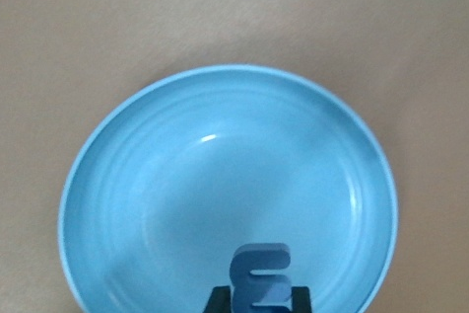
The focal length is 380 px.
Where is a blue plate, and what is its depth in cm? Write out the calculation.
Pixel: (226, 157)
Edge pixels: (59, 222), (393, 183)
Apparent span = √((393 - 59)² + (222 - 183)²) = 336 px
True span ≈ 19.0 cm
Distance from the camera = focal length · true span / apparent span = 380 · 19.0 / 336 = 21.5 cm
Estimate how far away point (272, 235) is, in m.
0.249
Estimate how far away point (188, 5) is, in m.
0.216
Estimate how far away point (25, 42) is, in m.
0.207
